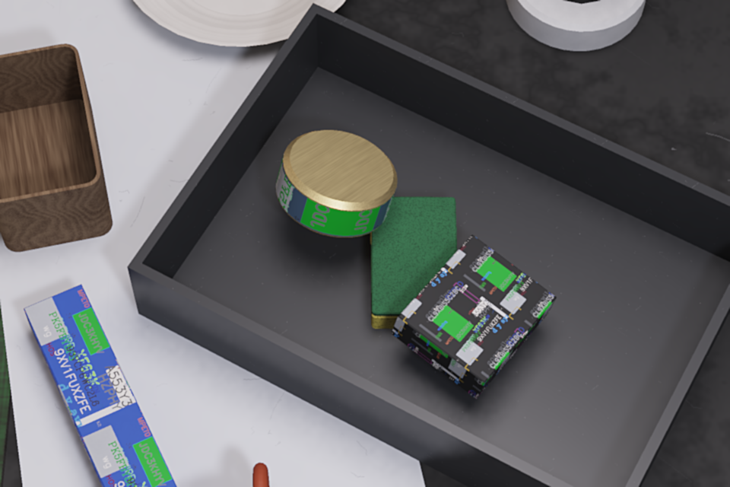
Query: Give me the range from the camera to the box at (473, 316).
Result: 1.21 m.
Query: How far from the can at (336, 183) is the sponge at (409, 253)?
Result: 0.08 m.
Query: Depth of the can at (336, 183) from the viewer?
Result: 1.23 m.
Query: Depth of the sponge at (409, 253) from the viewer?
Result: 1.26 m.
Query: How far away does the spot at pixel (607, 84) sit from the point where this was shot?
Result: 1.37 m.
